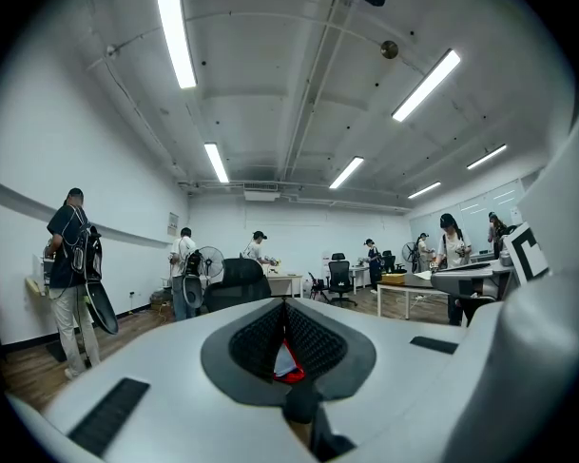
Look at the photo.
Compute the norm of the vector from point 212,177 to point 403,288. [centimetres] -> 467.8
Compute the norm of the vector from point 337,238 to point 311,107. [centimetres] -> 368.9
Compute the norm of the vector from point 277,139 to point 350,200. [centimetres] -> 330.9
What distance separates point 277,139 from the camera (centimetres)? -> 266.4
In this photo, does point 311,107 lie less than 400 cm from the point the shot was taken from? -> yes
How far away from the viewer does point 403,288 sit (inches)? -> 55.0
